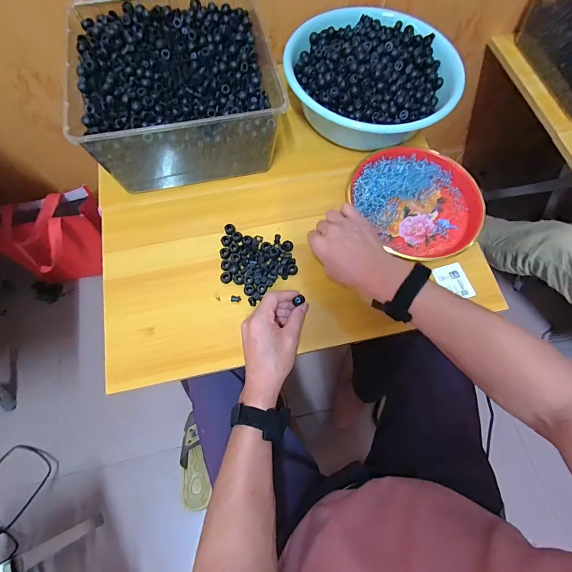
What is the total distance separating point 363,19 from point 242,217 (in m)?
0.43

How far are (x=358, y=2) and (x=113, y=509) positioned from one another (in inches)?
47.78

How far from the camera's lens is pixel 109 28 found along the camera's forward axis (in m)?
0.51

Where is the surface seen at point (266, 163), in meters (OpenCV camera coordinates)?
(-0.033, -0.207, 0.567)

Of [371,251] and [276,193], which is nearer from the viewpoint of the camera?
[371,251]

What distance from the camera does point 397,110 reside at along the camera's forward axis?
0.55 meters

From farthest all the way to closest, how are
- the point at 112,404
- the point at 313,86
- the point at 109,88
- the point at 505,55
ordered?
1. the point at 112,404
2. the point at 505,55
3. the point at 313,86
4. the point at 109,88

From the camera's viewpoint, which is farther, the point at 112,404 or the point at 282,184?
the point at 112,404

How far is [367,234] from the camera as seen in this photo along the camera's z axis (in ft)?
1.45

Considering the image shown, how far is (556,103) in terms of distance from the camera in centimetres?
66.4

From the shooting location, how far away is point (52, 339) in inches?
36.28

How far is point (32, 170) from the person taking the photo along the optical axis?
75.8 centimetres

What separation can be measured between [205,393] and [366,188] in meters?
0.42

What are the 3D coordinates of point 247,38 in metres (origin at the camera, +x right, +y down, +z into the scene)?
(-0.063, -0.400, 0.544)

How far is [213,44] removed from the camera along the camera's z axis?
55.3cm

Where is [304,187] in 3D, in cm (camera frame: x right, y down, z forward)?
(3.1, -17.0, 58.1)

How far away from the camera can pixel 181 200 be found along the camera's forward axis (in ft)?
1.87

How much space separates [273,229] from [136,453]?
2.436 feet

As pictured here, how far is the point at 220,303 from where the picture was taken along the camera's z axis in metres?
0.51

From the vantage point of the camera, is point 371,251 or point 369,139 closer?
point 371,251

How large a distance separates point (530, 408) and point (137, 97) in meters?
0.64

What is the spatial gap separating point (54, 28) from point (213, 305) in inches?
20.21

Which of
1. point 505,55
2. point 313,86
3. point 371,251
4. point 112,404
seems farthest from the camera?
point 112,404
